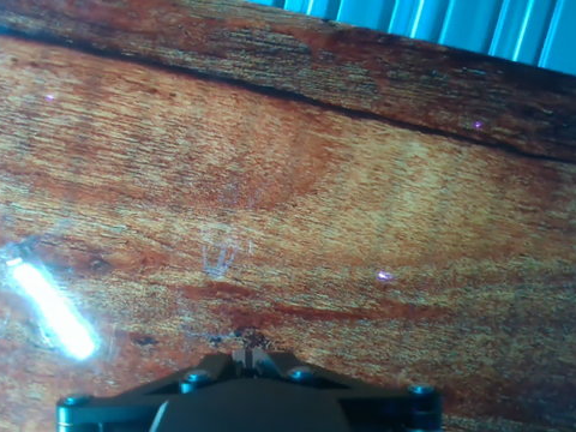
### How far is pixel (495, 190) from me, looking through this camera? Tell me briefly.
Pixel (495, 190) is at a depth of 0.430 m.

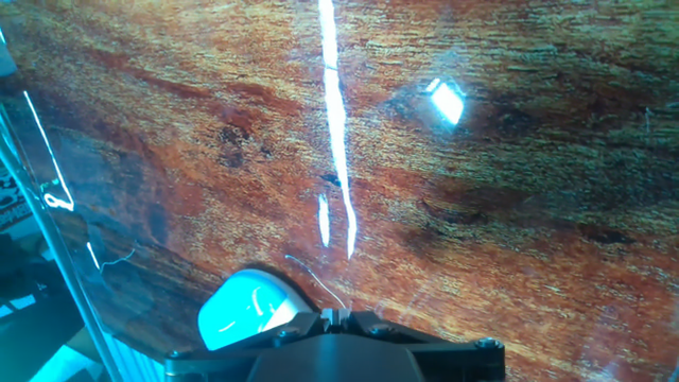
### How far is pixel (285, 296) from me, looking through this camera? Tell me briefly.
Pixel (285, 296) is at a depth of 0.367 m.

